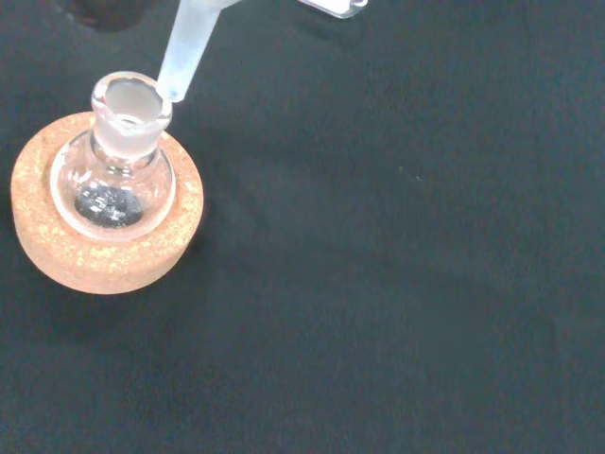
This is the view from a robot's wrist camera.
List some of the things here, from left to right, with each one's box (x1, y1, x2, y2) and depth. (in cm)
1. cork ring stand: [11, 112, 203, 294]; 24.0 cm
2. clear glass flask: [49, 72, 176, 241]; 23.3 cm

